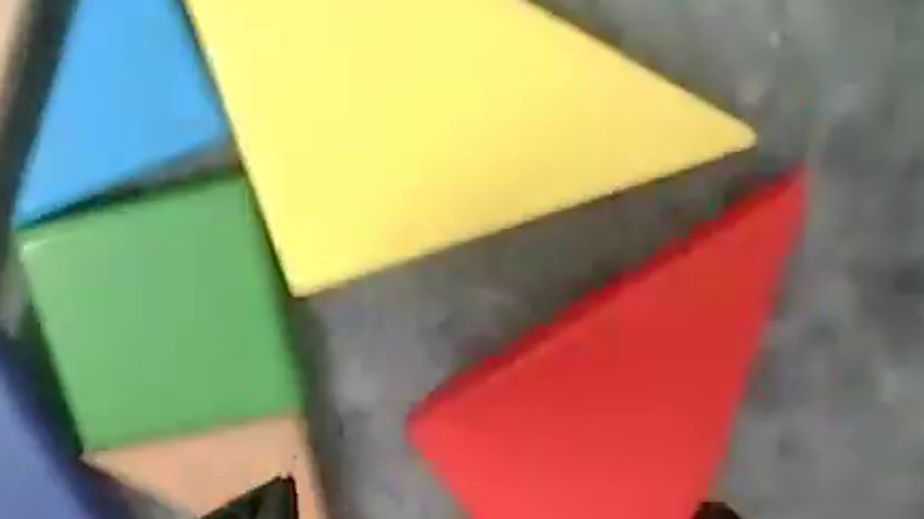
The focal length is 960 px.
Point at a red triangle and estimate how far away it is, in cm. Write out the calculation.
Pixel: (577, 443)
Edge pixels: (482, 363), (724, 449)
Size in pixels = sqrt((724 - 482)^2 + (449 - 363)^2) = 257 px
True size ≈ 3.9 cm
Distance = focal length * true size / size in pixels = 960 * 3.9 / 257 = 14.6 cm
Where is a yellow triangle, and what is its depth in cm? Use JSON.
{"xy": [417, 112], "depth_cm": 12.9}
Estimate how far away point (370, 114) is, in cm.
12.9
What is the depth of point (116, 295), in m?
0.138
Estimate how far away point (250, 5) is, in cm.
12.4
